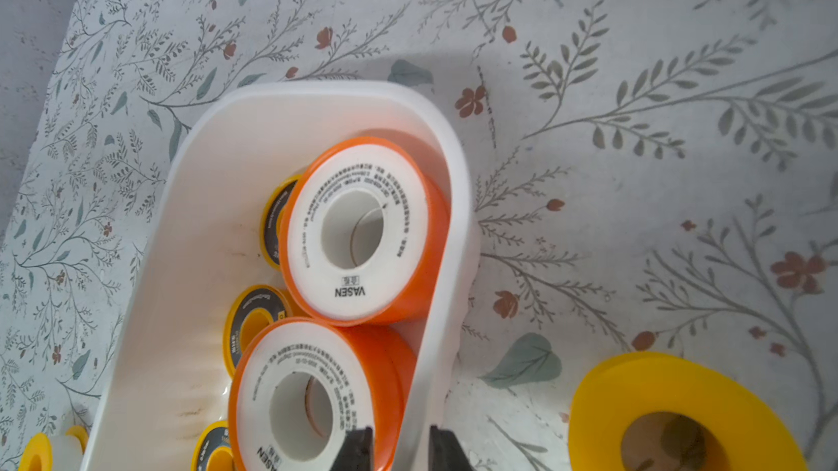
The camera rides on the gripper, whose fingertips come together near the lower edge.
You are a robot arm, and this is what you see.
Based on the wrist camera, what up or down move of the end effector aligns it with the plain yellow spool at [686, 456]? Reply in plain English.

In the gripper frame, the vertical correction needed to align with the plain yellow spool at [686, 456] is 25 mm down.

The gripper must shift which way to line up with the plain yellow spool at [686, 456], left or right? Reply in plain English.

With respect to the fingers, the plain yellow spool at [686, 456] is located on the right.

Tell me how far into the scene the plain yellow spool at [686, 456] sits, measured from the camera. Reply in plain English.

The depth of the plain yellow spool at [686, 456] is 121 mm.

